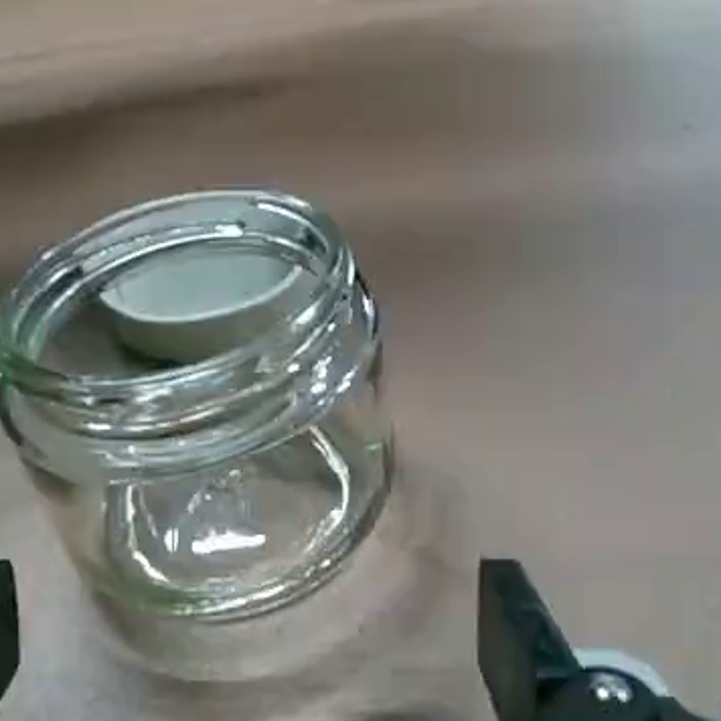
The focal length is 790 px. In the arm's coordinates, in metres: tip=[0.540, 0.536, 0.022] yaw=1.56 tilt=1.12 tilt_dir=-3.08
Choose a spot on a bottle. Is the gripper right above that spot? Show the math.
Bottle: at (191, 404)
Where the gripper would land: (274, 643)
Offset right in the picture ≈ -0.006 m
Offset up in the picture ≈ 0.011 m
Picture right, in the arm's axes = (cos(yaw), sin(yaw)) = (cos(1.56), sin(1.56)) = (0.011, 1.000)
Picture up, in the arm's axes = (-sin(yaw), cos(yaw)) = (-1.000, 0.011)
Move = offset right × picture right + offset up × picture up = -0.006 × (0.011, 1.000) + 0.011 × (-1.000, 0.011) = (-0.011, -0.006) m
Target = tip + move = (0.540, 0.536) + (-0.011, -0.006) = (0.529, 0.530) m
Distance to move = √((-0.011)² + (-0.006)²) = 0.013 m
Lined up (within 0.02 m)? 0.013 < 0.02, so yes
